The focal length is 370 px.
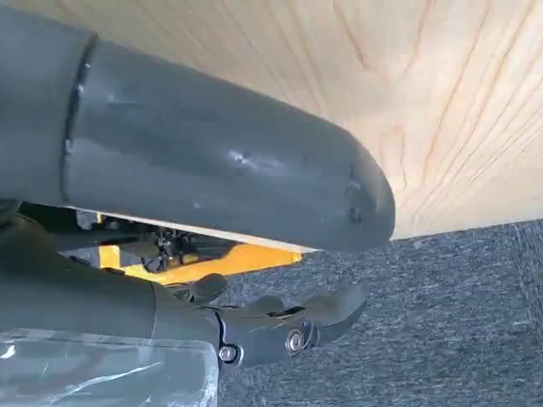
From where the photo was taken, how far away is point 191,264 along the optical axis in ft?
2.666

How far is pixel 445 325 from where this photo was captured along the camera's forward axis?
0.672m

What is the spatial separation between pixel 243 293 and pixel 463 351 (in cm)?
43.4

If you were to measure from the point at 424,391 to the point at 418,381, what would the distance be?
0.76 inches

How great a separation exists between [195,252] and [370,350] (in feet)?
1.352

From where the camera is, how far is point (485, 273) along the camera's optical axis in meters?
0.666

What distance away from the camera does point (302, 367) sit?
28.90 inches

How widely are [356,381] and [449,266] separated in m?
0.280

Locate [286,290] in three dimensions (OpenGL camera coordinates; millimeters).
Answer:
(30, -181, -764)

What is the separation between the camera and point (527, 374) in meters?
0.627

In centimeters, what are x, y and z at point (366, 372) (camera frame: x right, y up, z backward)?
(18.1, -32.4, -69.8)

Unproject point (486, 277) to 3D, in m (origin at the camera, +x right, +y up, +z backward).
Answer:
(0.390, -0.135, -0.665)

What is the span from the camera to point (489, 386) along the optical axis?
63.9 cm

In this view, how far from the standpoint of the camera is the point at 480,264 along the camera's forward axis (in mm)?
670

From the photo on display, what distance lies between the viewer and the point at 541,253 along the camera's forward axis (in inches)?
25.47

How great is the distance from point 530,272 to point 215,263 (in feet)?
1.974

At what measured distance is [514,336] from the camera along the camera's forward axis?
0.640 metres

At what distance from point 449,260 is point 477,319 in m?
0.112
